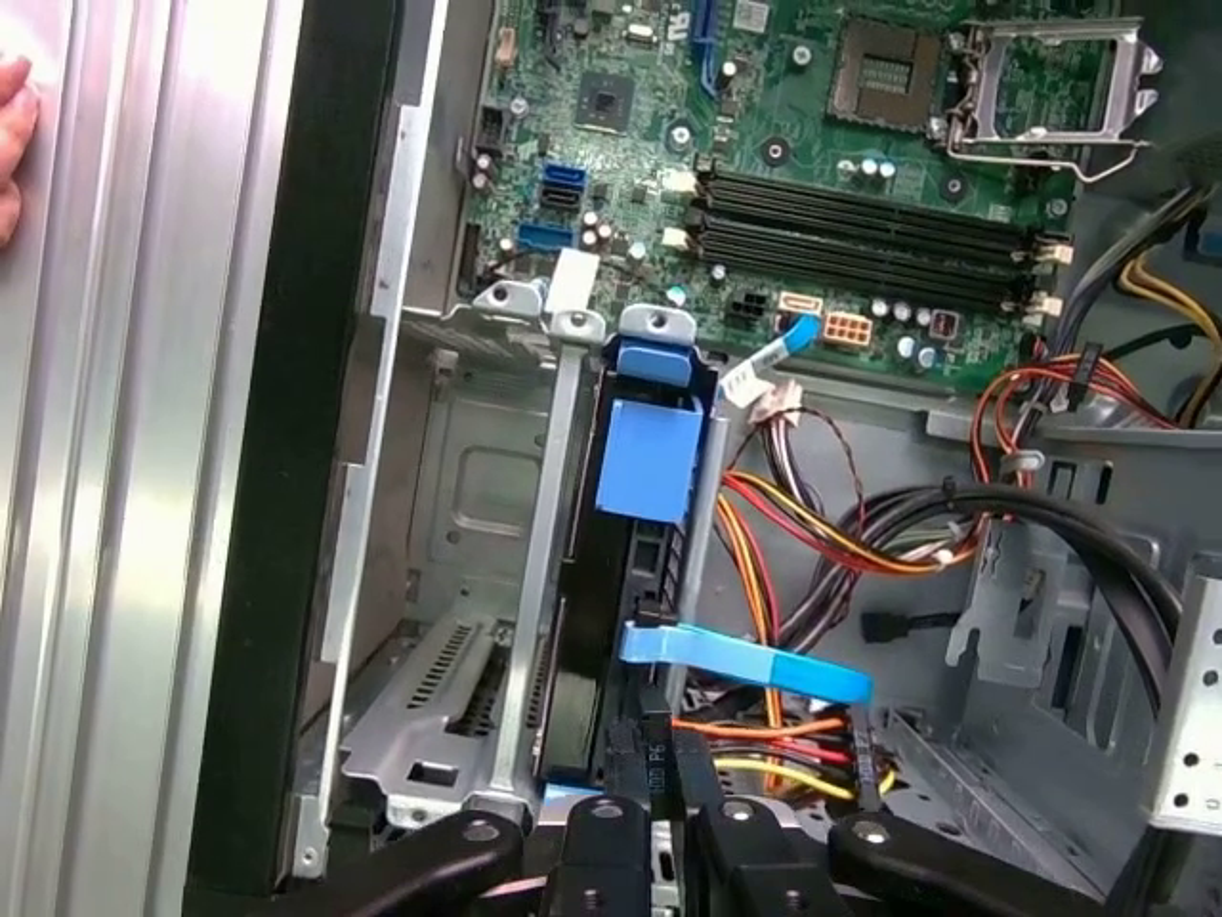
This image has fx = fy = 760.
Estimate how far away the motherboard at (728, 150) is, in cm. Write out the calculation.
Physical span ~ 24.3 cm
Edges: (480, 112), (1072, 203)
Span in the image = sqrt((1072 - 480)**2 + (203 - 112)**2) = 599 px
Depth = focal length * physical span / span in the image = 760 * 24.3 / 599 = 30.8 cm
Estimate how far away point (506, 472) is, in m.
0.328
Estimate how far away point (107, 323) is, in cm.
32.5
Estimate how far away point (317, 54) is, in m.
0.149
